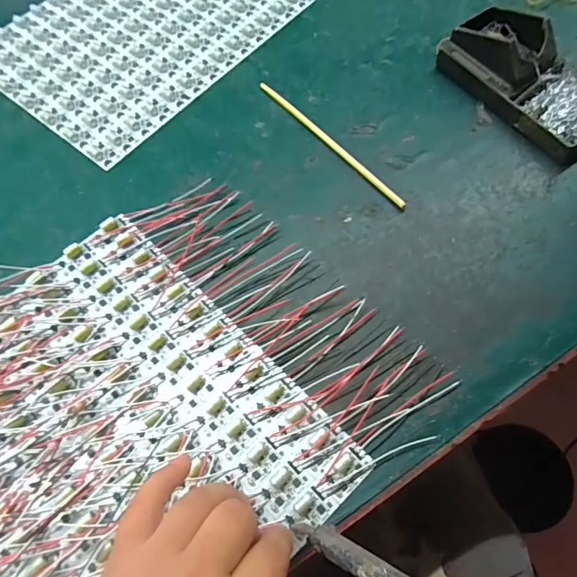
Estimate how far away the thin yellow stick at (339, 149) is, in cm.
37.6
